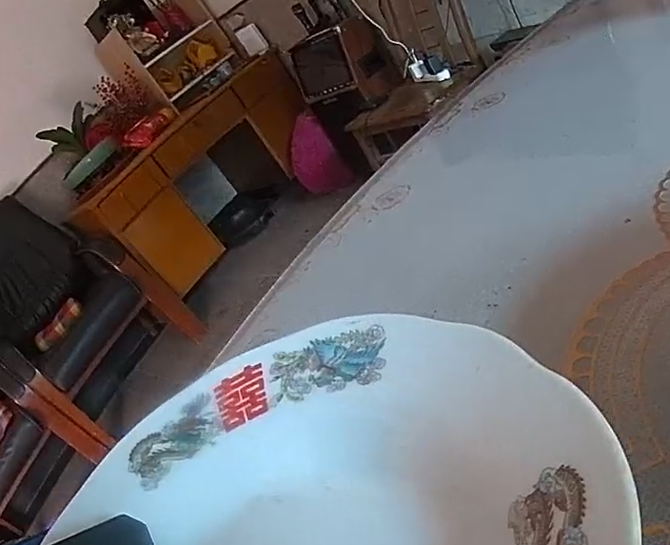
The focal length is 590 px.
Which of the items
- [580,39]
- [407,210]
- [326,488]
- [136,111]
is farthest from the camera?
[136,111]

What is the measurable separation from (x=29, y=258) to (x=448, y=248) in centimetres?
255.2

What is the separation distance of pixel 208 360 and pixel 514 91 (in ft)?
6.58

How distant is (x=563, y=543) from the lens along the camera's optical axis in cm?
9.3

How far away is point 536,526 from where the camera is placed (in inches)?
4.09

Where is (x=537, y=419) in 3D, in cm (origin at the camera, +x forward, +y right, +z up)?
(11.8, 4.4, -3.1)

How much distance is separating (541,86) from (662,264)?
0.781 ft

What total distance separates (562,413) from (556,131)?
0.25 metres

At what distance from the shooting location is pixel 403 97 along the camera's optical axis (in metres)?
2.07

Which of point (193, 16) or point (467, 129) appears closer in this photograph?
point (467, 129)

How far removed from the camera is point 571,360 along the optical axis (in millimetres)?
178

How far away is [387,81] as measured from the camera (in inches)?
92.15

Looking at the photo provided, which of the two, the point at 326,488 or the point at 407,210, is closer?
the point at 326,488

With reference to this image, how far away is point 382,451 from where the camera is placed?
16.1cm

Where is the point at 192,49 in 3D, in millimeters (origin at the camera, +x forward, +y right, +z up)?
(2923, -794, 1218)

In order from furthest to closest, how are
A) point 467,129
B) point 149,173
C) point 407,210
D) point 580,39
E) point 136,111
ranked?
1. point 136,111
2. point 149,173
3. point 580,39
4. point 467,129
5. point 407,210

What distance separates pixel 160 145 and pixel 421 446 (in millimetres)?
2569

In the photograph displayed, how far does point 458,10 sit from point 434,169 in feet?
6.15

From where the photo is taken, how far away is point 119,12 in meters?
2.69

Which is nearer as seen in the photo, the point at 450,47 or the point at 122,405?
the point at 450,47

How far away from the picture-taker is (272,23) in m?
2.67

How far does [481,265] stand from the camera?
0.816 ft

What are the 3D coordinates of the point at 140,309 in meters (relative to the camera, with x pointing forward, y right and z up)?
(2.527, -0.870, -0.117)
